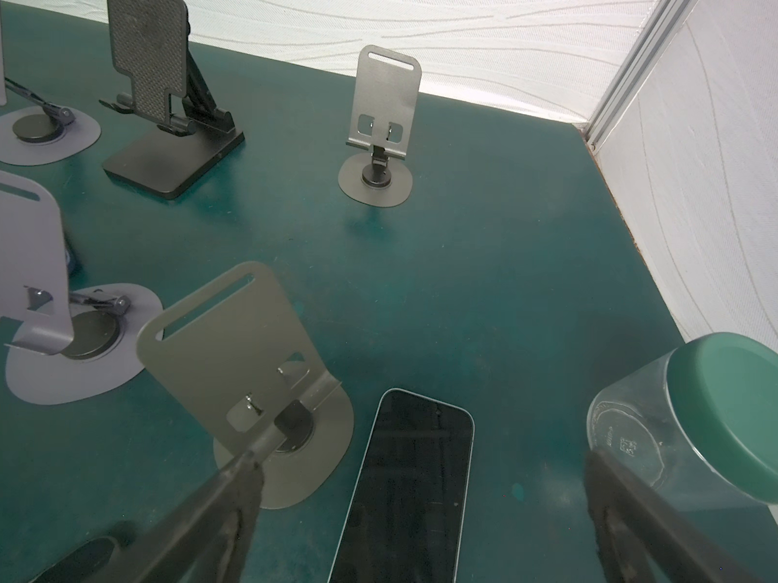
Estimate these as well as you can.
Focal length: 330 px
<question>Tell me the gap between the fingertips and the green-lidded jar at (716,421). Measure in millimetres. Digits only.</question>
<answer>169</answer>
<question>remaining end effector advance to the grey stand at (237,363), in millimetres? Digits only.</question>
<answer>59</answer>
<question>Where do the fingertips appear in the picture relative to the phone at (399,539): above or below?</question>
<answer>above</answer>
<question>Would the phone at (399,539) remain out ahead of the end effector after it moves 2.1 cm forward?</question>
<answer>yes</answer>
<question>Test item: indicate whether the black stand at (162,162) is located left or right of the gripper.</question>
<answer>left</answer>
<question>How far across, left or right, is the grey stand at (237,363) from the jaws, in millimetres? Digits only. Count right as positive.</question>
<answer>-83</answer>
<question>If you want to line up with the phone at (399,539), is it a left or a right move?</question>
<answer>left</answer>
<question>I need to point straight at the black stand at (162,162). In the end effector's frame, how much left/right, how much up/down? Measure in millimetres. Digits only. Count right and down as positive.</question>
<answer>[-247, -41]</answer>
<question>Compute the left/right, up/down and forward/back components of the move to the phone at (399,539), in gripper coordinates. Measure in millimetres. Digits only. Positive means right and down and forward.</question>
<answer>[-12, 133, 50]</answer>
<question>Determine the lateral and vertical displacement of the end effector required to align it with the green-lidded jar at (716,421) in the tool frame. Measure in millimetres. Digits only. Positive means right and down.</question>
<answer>[152, 48]</answer>
